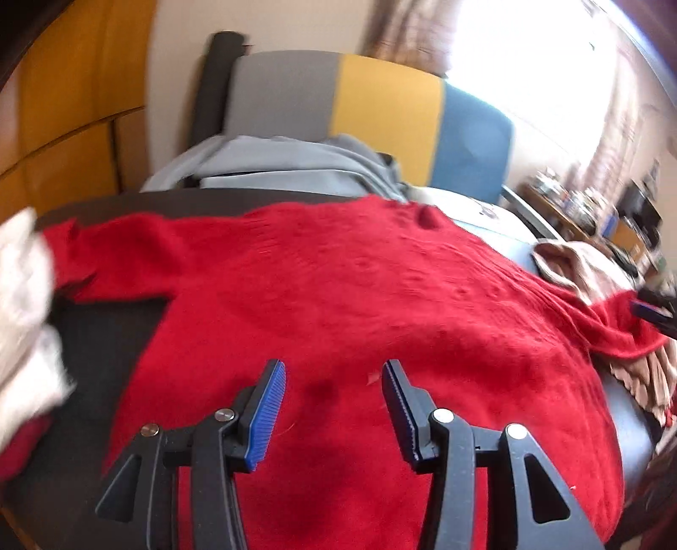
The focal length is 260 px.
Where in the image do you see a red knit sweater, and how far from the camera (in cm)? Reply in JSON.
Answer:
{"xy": [339, 296], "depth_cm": 21.4}

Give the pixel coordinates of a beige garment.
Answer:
(584, 267)

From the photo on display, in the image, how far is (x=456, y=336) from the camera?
0.182m

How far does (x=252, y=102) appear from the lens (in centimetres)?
67.7

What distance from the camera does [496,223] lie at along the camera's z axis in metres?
0.682

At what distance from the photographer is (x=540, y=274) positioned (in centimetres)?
36.7

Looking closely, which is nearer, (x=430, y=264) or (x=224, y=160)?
(x=430, y=264)

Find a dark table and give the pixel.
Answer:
(105, 329)

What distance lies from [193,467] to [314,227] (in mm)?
258

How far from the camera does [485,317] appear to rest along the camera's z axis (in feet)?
0.703

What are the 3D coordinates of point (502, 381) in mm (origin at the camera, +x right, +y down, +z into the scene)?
(136, 70, 168)

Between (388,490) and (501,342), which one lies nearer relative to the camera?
(388,490)

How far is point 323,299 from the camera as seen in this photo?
8.28 inches

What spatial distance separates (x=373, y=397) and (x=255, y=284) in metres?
0.132

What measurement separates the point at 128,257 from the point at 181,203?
167 mm

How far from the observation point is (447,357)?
17.6 centimetres

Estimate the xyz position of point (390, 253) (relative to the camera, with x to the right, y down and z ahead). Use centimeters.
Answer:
(6.0, -4.1, 26.6)

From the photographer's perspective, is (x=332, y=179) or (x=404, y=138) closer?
(x=332, y=179)

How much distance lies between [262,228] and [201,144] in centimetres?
64.8

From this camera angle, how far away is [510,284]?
0.263 meters

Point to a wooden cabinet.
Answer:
(74,124)
